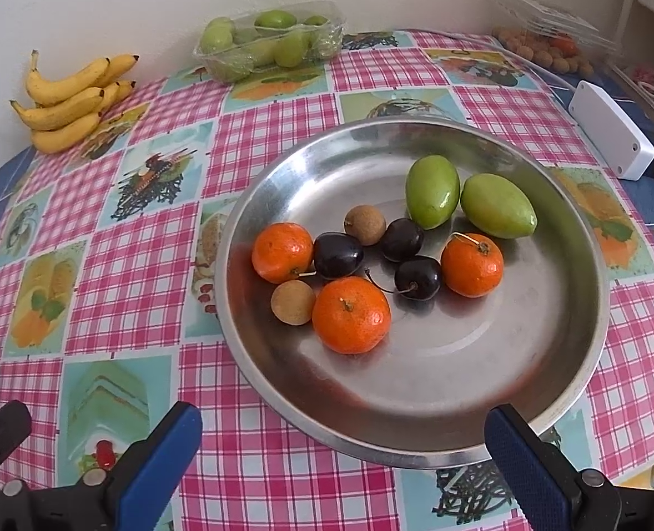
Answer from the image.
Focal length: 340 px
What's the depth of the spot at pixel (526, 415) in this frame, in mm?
131mm
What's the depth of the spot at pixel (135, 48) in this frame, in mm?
403mm
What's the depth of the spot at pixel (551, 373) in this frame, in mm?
150mm
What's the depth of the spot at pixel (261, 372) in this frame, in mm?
155mm
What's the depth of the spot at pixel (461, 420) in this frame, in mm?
153mm
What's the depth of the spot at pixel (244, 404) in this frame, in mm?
177mm
